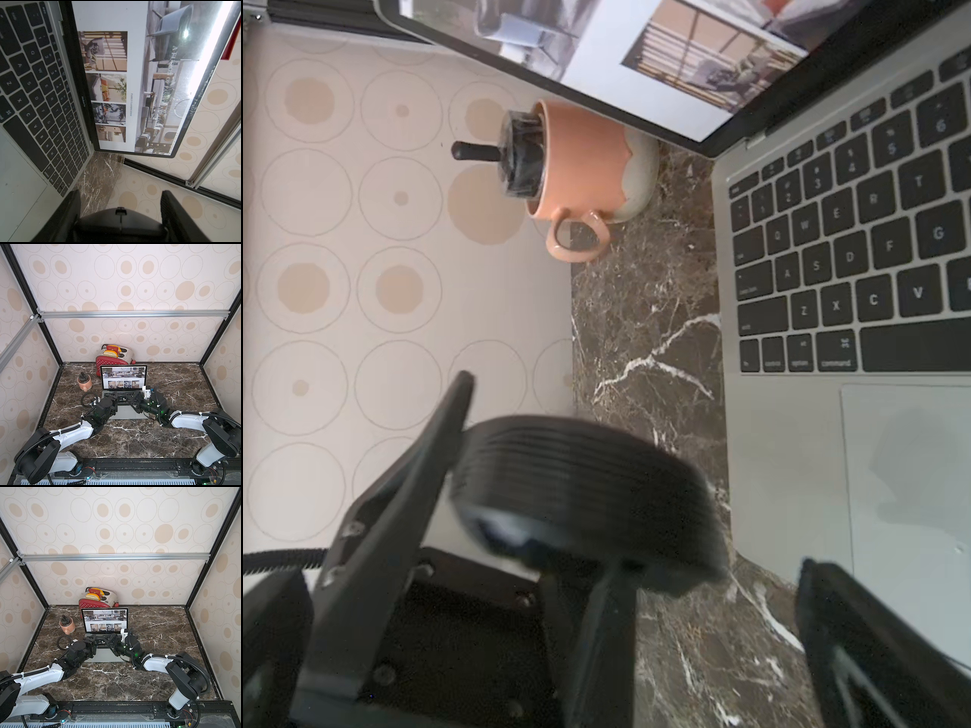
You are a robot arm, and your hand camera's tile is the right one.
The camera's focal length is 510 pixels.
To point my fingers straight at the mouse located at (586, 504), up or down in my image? up
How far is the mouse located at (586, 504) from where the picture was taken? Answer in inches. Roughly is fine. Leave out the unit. 4
